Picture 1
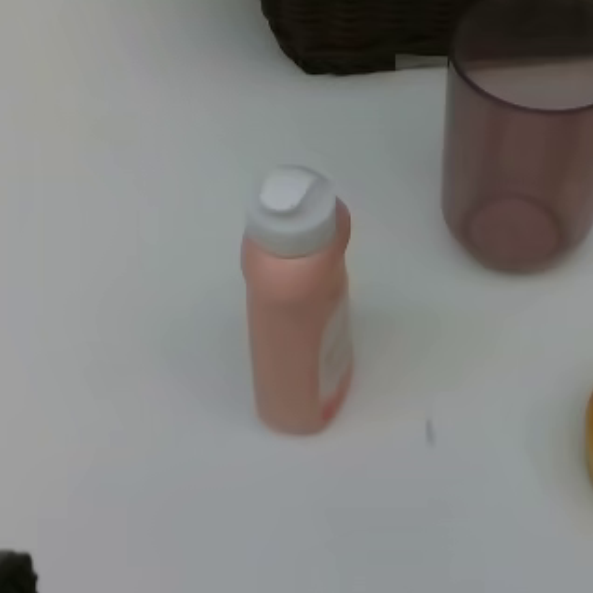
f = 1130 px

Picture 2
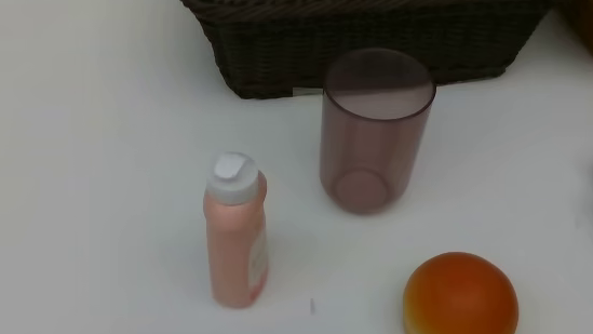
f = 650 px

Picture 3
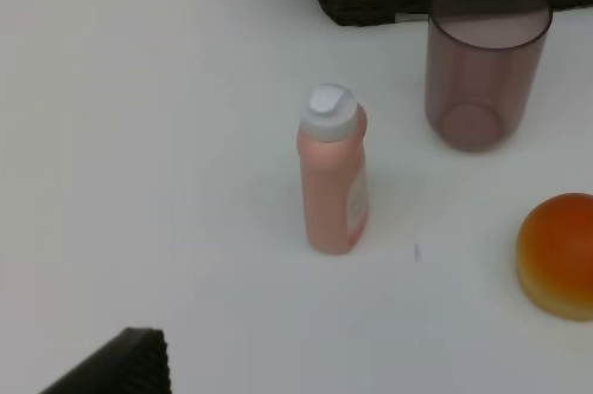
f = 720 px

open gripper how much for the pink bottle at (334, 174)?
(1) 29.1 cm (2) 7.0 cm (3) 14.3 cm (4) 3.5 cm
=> 4
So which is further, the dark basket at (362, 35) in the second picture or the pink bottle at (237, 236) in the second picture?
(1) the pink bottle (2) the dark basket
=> 2
